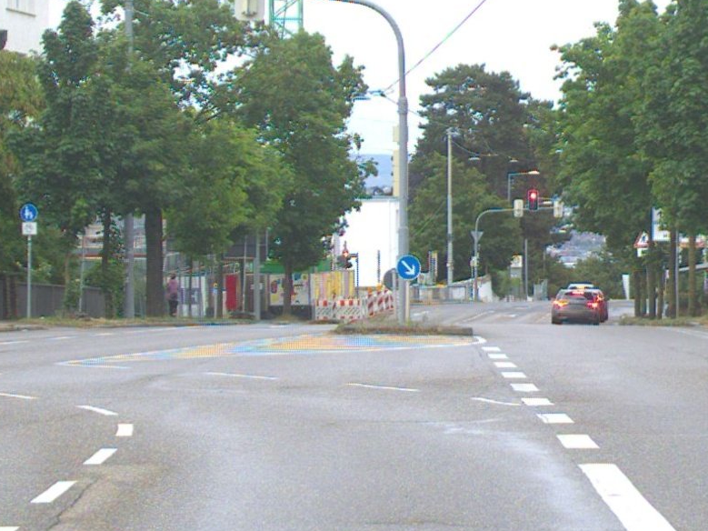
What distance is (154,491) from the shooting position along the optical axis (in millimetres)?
18325

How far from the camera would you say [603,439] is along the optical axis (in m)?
23.1

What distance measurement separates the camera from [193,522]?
16643 millimetres

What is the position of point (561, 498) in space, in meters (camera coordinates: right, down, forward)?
(1.20, 1.34, 18.00)

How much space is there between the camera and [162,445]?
22469 mm

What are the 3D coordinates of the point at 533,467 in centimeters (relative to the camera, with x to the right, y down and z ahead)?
(118, 133, 2053)

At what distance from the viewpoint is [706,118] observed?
76.5 m

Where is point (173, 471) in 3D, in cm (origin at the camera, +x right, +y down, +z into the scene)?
(-115, 130, 1984)

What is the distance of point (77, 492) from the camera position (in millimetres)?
18362

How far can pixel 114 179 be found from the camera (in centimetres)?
7801

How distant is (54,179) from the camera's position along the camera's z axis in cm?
7832

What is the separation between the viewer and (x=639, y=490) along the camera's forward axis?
61.0ft
